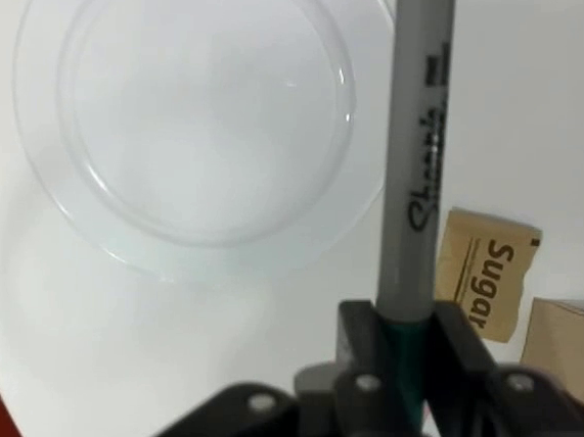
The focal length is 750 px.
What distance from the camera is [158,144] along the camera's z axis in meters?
0.365

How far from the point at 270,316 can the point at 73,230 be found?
0.365 ft

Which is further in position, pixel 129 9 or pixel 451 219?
pixel 451 219

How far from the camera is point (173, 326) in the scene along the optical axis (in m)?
0.396

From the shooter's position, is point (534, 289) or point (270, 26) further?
point (534, 289)

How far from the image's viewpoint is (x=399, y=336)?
0.509 feet

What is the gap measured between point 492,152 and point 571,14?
70mm

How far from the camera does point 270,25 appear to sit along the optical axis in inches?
13.84

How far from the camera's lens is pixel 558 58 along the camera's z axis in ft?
1.181

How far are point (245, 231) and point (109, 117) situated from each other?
86 millimetres

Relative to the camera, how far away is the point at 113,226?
376mm

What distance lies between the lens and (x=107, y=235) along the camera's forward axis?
0.378 meters

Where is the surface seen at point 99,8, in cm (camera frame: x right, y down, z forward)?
(-8.8, -9.5, 34.6)

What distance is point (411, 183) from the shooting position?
149mm

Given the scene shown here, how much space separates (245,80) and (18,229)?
5.43 inches

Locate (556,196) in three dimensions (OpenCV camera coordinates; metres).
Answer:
(0.130, -0.010, 0.377)

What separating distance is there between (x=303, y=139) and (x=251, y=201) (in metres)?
0.040

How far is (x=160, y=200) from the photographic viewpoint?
37.3cm

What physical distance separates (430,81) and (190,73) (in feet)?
0.745

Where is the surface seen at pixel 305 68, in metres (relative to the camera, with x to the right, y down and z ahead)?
(0.006, -0.070, 0.358)

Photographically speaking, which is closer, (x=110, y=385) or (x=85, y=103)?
(x=85, y=103)
